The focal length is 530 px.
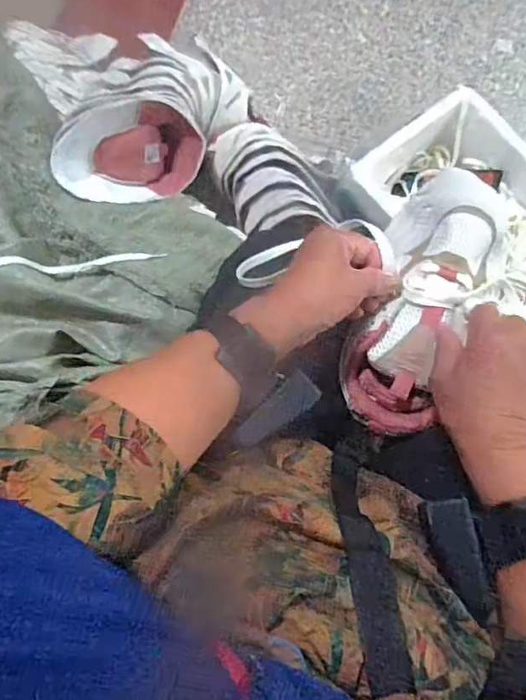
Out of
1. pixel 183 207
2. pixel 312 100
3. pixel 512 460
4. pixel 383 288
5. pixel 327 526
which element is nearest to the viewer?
pixel 327 526

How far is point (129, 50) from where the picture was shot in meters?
1.041

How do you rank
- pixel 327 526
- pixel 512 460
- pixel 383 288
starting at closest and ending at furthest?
pixel 327 526 < pixel 512 460 < pixel 383 288

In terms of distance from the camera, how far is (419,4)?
3.541 feet

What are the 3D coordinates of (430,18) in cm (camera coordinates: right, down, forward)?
(34.3, -67.9, 107.1)

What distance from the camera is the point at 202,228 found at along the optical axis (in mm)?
789

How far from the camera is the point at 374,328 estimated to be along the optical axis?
436 millimetres

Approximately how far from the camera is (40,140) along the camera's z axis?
2.293 feet

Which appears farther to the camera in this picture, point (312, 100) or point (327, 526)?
point (312, 100)

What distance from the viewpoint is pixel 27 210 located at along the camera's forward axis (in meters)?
0.669

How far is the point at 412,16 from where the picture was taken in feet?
3.506

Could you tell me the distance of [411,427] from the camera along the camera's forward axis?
44.1cm

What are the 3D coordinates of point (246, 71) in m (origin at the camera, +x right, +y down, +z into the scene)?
(-0.031, -0.533, 1.005)

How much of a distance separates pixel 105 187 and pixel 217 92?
0.910ft

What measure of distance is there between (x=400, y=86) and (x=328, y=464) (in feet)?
2.891

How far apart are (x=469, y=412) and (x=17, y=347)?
467 millimetres

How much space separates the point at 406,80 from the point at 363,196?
38.8 centimetres

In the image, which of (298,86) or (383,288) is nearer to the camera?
(383,288)

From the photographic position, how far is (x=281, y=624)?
0.273 meters

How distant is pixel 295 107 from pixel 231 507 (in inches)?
34.78

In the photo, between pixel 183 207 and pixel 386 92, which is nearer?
pixel 183 207

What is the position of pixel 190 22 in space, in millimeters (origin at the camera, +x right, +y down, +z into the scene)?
(-144, -647, 1036)

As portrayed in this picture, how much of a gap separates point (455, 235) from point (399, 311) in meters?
0.081
